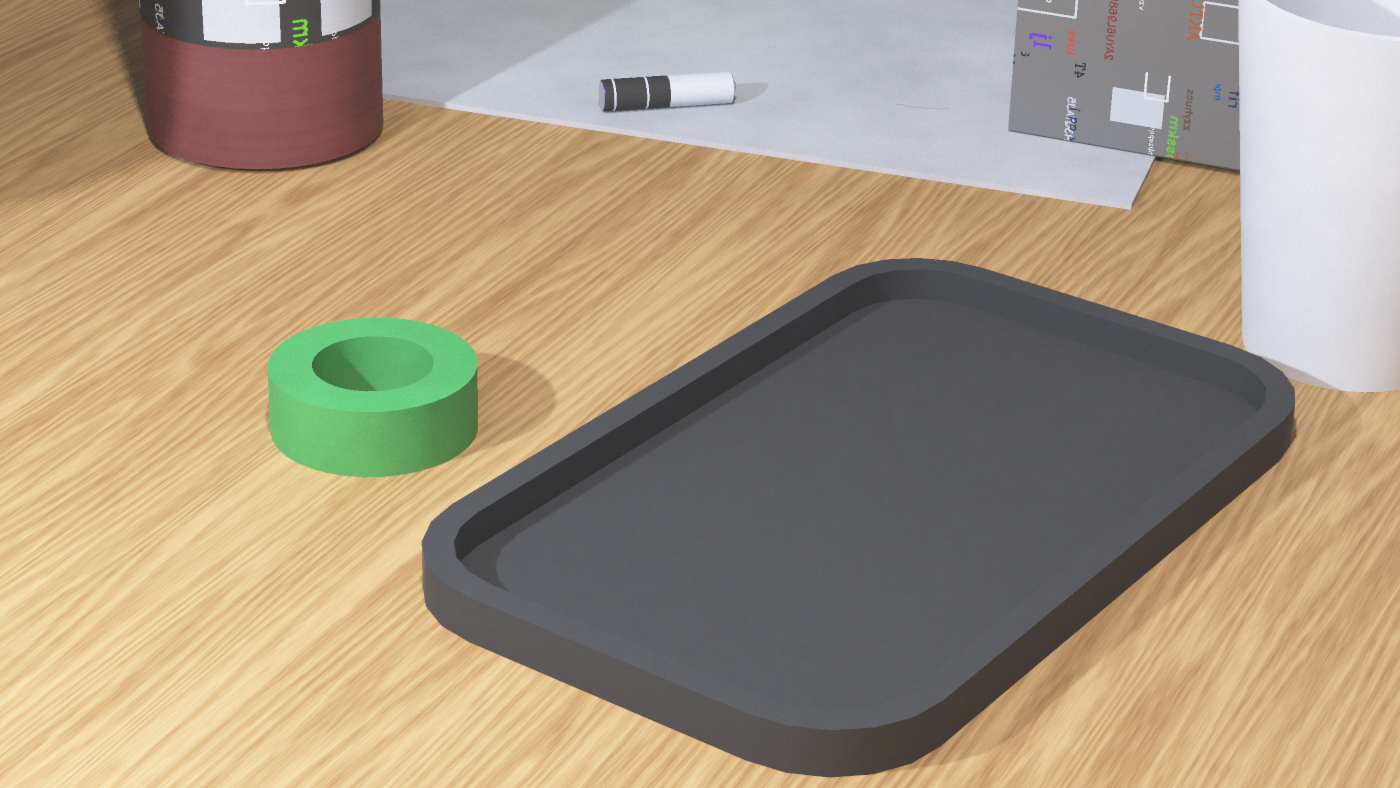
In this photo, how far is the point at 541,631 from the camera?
0.701 meters

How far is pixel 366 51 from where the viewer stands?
0.963 meters

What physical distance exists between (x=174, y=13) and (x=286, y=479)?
216 mm

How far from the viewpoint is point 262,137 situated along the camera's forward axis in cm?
95.2

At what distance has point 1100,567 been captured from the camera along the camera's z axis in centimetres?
73.0

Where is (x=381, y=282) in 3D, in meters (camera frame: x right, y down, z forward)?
(-0.093, -0.033, 0.890)

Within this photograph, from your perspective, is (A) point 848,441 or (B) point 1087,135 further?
(B) point 1087,135

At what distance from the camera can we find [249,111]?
3.109ft

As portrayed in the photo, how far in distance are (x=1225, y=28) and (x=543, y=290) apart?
236 millimetres

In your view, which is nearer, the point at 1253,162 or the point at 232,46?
the point at 1253,162

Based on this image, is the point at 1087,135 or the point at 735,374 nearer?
the point at 735,374

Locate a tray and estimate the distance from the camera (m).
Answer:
[858, 512], 0.770 m

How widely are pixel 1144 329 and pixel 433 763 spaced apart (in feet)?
0.888

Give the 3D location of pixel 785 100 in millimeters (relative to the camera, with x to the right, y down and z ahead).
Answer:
(29, -98, 1018)

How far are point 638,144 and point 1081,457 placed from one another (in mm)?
243

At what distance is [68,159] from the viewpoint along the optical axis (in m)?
0.965

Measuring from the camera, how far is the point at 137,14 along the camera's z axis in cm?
108.1

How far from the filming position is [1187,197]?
37.77 inches
